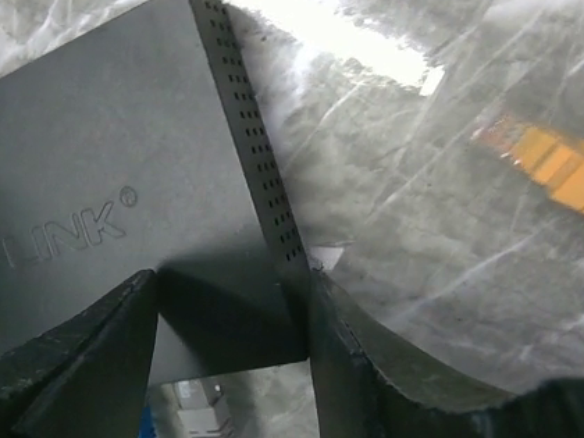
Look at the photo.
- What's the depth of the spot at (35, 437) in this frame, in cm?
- 6.5 cm
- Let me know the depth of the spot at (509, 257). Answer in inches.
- 5.7 in
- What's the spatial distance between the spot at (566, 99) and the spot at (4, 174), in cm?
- 15.6 cm
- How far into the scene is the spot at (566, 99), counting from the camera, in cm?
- 13.5 cm
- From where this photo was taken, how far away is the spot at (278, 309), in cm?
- 14.1 cm
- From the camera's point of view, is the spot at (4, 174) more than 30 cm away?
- No
